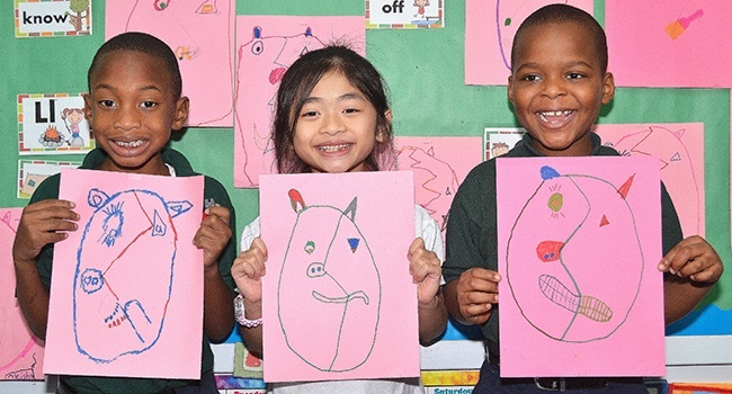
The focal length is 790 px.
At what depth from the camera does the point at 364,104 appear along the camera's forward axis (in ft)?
5.03

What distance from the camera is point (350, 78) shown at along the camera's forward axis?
155cm

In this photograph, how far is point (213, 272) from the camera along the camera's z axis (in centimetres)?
148

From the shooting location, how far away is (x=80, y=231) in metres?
1.45

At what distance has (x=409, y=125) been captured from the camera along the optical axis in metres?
1.81

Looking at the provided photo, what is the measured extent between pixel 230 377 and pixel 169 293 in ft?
1.49

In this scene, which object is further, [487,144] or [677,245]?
[487,144]

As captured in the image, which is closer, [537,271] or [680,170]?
[537,271]

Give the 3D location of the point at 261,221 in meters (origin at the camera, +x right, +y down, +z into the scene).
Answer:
(-0.19, 0.04, 1.41)

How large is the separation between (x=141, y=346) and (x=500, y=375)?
2.11 ft

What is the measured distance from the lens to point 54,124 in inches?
70.9

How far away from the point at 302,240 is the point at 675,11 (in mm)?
1021

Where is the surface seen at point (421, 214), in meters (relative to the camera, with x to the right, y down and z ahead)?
(0.11, 0.03, 1.58)

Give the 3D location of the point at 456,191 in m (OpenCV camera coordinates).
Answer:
(0.20, -0.01, 1.71)

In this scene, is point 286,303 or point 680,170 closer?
point 286,303

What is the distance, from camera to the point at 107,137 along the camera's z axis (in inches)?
58.4

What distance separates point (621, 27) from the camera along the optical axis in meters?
1.79

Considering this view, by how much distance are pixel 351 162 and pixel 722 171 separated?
0.88 m

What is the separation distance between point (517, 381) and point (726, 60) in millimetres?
901

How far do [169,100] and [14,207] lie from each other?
549 millimetres

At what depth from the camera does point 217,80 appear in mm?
1787
